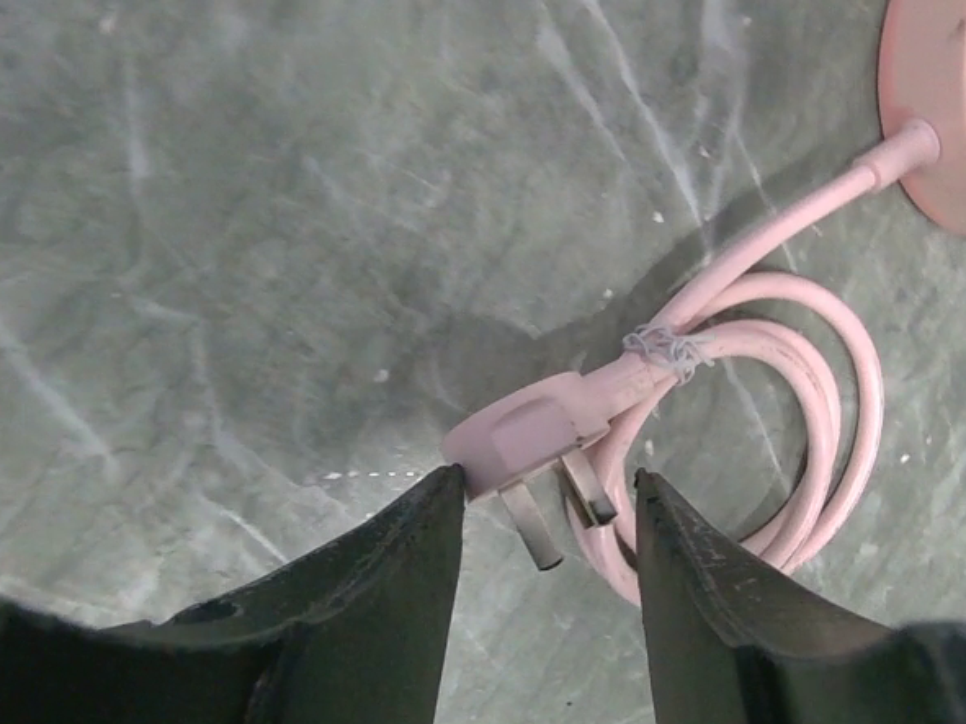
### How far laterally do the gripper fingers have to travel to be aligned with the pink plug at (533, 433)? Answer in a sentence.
Relative to the jaws, the side-to-side position of the pink plug at (533, 433) is 0.003 m to the left.

